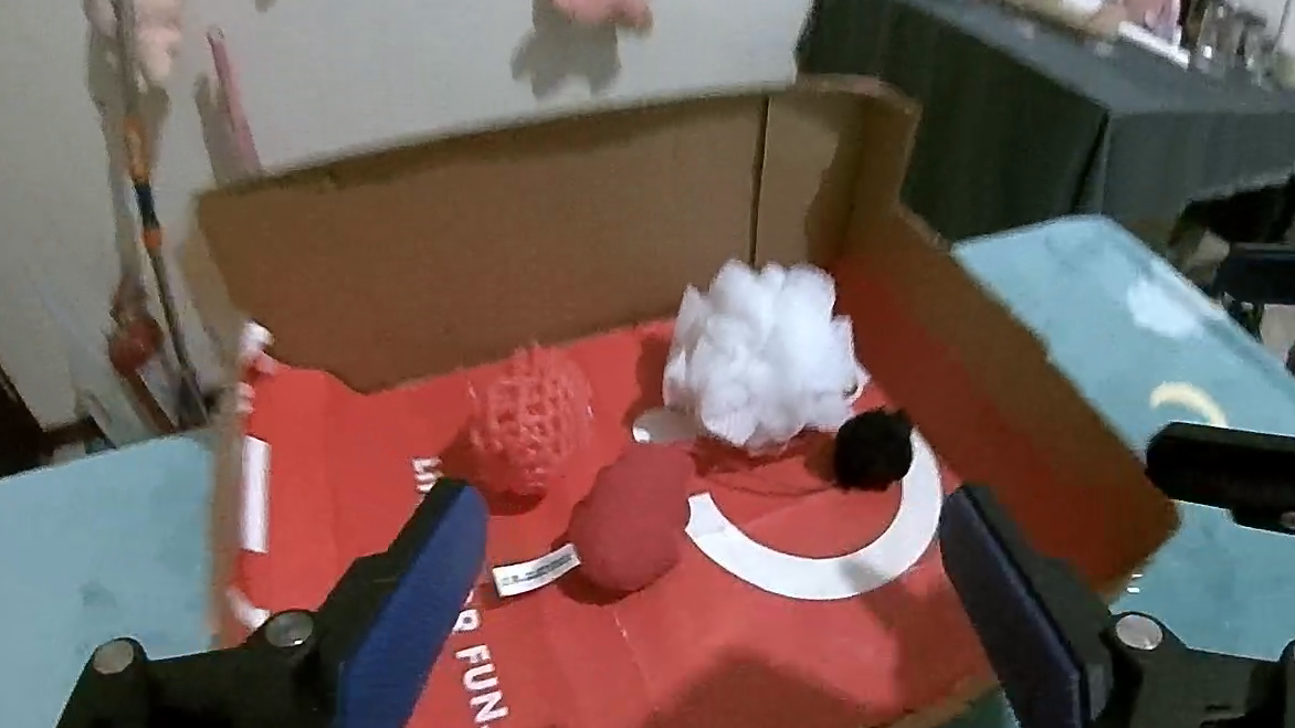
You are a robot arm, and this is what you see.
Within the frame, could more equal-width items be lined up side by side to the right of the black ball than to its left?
no
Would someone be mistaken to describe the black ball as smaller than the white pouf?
no
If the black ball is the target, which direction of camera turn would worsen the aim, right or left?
left
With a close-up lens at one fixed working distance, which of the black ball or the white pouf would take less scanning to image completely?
the black ball
